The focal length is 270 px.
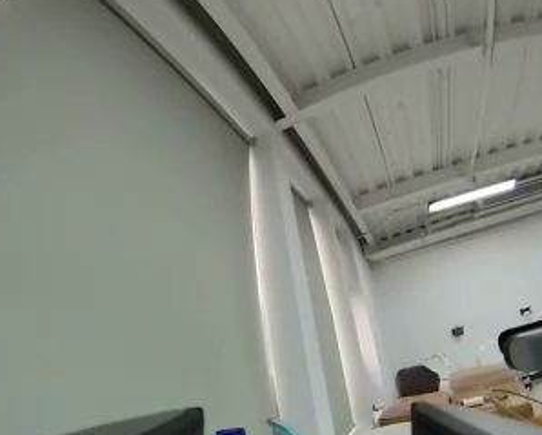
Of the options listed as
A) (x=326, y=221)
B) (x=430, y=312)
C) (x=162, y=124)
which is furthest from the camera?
(x=430, y=312)

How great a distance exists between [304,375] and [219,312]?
0.500m

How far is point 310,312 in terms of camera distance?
1.370 m

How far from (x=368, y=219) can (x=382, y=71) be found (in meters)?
1.970

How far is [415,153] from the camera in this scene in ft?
8.545

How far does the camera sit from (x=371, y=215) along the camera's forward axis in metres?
3.298

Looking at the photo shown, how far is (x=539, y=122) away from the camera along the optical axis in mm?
2108

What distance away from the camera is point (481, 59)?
1.701m

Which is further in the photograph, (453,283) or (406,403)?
(453,283)

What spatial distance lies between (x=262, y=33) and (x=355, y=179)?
175.1cm

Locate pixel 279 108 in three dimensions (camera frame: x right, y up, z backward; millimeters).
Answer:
(52, 814, -2049)

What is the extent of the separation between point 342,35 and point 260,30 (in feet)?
1.706

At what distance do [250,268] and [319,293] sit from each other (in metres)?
0.778

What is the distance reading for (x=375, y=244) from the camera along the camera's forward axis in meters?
3.736

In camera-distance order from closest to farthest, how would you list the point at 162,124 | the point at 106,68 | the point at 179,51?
the point at 106,68
the point at 162,124
the point at 179,51

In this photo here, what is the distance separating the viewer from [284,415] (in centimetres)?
104.7

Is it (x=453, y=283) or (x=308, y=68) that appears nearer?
(x=308, y=68)

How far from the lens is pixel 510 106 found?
79.44 inches

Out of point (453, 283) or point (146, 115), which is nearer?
point (146, 115)

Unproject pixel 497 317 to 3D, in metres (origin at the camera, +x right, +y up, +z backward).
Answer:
(2.978, -1.191, -2.737)

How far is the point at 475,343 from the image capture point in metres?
2.741

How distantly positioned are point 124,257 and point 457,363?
3882 millimetres

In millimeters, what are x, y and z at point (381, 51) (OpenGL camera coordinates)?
(729, 1192, -1770)
